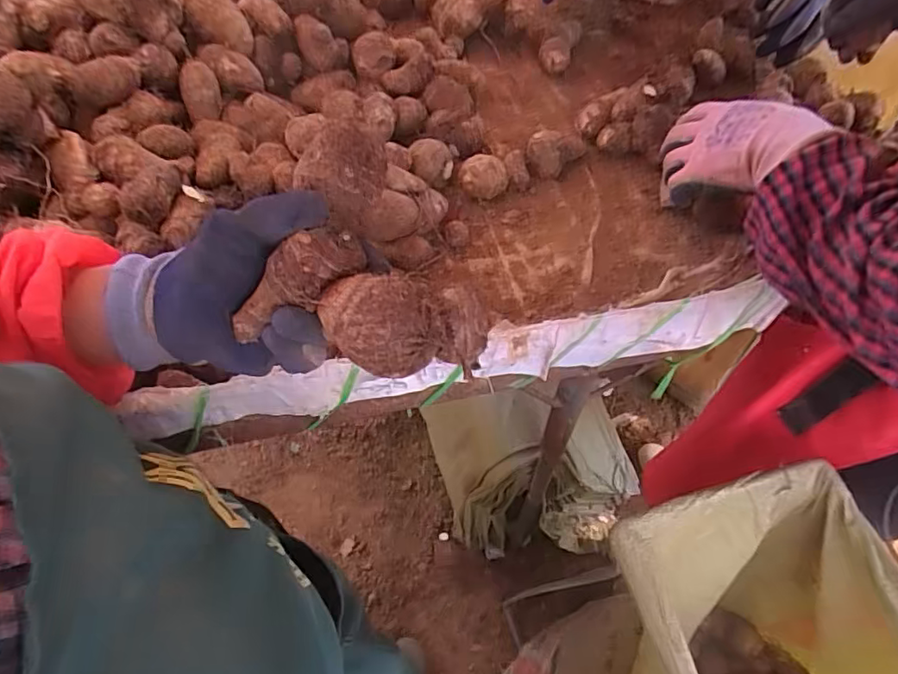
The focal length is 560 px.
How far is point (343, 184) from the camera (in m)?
0.30
